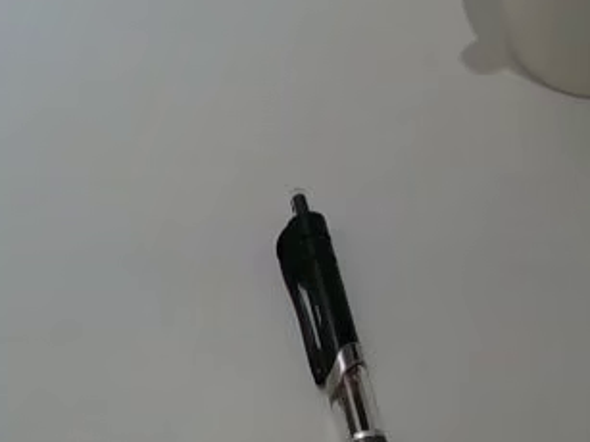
3D distance between point x=33, y=18 and point x=110, y=406: 0.147 m
range delta point x=33, y=18 minus point x=348, y=160: 0.044 m
point-to-point distance point x=348, y=160–point x=131, y=72: 0.081 m
straight-line distance point x=310, y=408 to point x=498, y=333: 0.054 m
